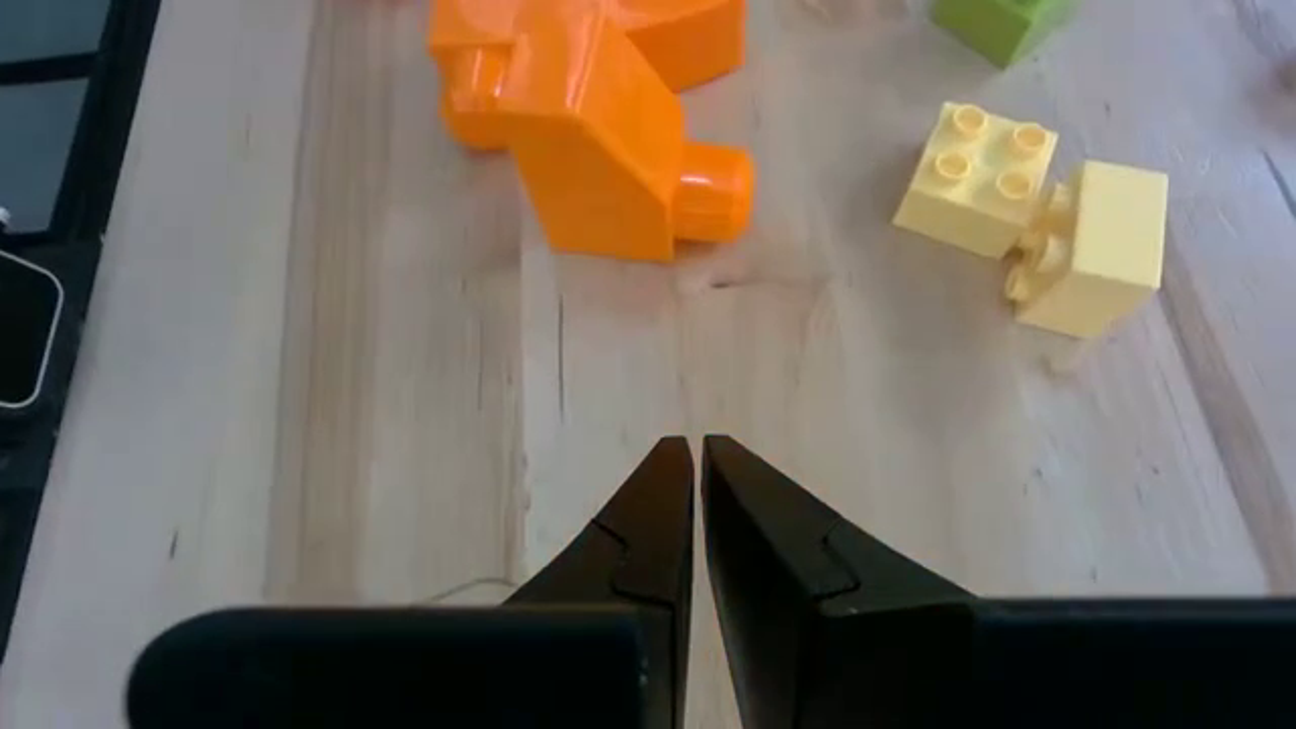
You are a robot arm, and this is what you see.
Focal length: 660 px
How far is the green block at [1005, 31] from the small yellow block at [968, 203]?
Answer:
About 7.1 centimeters
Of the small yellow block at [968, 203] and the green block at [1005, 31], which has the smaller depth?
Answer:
The small yellow block
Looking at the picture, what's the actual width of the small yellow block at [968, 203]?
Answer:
About 3.0 centimeters
